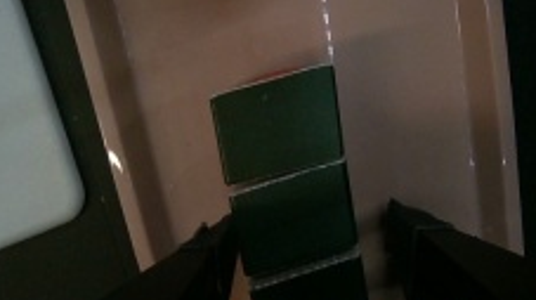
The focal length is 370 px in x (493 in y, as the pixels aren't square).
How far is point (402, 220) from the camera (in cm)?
12.8
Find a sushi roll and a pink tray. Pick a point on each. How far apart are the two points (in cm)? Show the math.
Sushi roll: at (293, 237), depth ≈ 12.0 cm
Pink tray: at (199, 1), depth ≈ 13.9 cm
Difference across the image ≈ 7.4 cm
Depth difference = 13.9 - 12.0 = 1.9 cm
Distance = √(difference across the image² + depth difference²) = √(7.4² + 1.9²) = 7.6 cm
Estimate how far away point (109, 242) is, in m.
0.153
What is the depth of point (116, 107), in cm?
13.7
